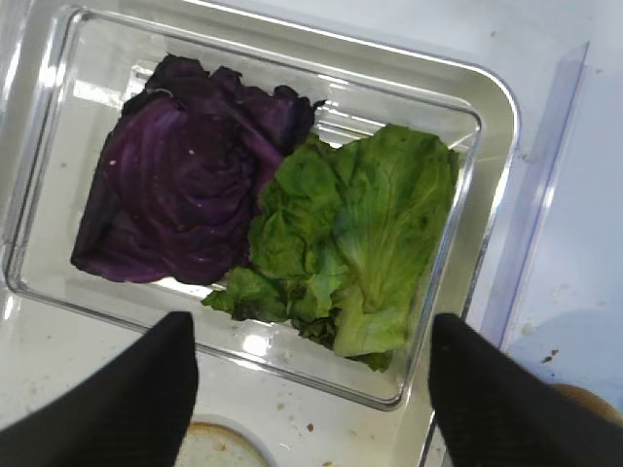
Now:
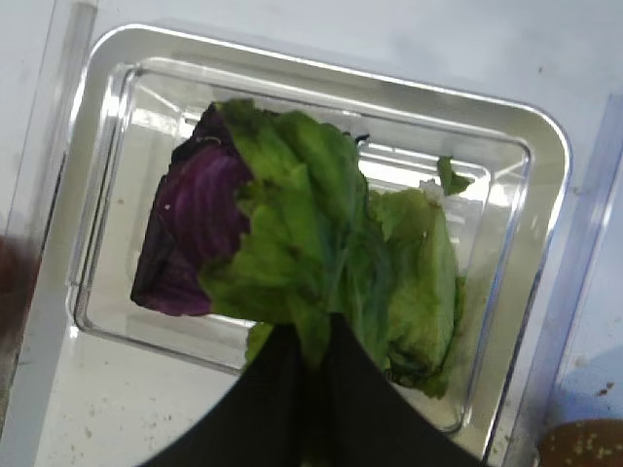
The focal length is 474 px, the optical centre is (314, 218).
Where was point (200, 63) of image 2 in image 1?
[151, 15]
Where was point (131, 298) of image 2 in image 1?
[71, 261]
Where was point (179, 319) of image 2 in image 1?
[122, 286]
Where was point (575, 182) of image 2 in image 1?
[525, 149]
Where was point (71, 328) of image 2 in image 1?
[4, 290]
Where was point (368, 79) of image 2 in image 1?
[327, 40]
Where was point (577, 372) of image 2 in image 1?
[523, 339]
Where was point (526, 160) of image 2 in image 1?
[476, 130]
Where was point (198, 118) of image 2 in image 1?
[150, 72]
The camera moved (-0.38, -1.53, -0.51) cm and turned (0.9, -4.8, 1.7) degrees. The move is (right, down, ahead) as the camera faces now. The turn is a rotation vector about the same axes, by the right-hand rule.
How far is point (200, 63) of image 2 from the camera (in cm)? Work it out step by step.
Same point in image 1: (151, 15)
Lens distortion: small
Corrected for the turn = (151, 15) rotated by (-0.9, 4.8, -1.7) degrees = (190, 33)
Disparity in y = 33 - 63 = -30 px
Pixels from centre = 33 - 218 = -185 px
Depth = (focal length * move down - pixels from centre * move ahead) / disparity = (474 * (-1.53) - (-185) * (-0.51)) / (-30) = (-725.22 - 94.35) / (-30) = -819.57 / (-30) = 27.3 cm
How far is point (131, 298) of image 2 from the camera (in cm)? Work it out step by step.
Same point in image 1: (71, 261)
Lens distortion: small
Corrected for the turn = (71, 261) rotated by (-0.9, 4.8, -1.7) degrees = (120, 273)
Disparity in y = 273 - 298 = -25 px
Pixels from centre = 273 - 218 = 55 px
Depth = (focal length * move down - pixels from centre * move ahead) / disparity = (474 * (-1.53) - 55 * (-0.51)) / (-25) = (-725.22 - (-28.05)) / (-25) = -697.17 / (-25) = 27.9 cm
